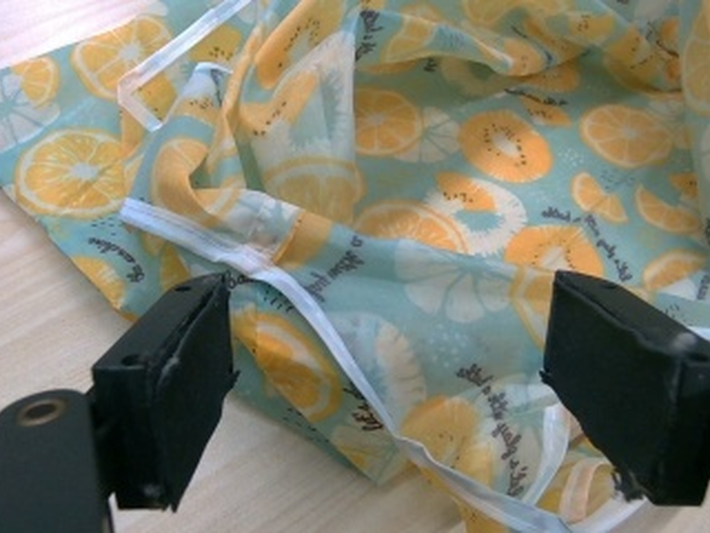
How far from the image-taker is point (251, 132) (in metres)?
0.157

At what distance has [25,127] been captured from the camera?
0.204m

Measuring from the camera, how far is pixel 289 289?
0.120m

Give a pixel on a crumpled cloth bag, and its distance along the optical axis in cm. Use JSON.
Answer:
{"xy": [460, 189], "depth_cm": 22.0}

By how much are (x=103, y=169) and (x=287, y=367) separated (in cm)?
13.8

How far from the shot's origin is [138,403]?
0.214 feet

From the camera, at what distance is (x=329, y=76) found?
0.162 metres

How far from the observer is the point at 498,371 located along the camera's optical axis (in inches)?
5.45

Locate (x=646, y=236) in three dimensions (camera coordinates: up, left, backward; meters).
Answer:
(0.014, -0.132, -0.216)

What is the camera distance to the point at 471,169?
227 mm

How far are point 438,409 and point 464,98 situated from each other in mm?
179

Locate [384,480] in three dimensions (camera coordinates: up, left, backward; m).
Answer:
(-0.065, -0.009, -0.145)

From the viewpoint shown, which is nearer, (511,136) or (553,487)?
(553,487)

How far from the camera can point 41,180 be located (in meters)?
0.196

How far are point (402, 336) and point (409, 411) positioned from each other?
20 mm

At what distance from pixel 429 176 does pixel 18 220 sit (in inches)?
6.90

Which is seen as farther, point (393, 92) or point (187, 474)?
point (393, 92)

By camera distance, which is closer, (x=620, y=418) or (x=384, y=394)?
(x=620, y=418)
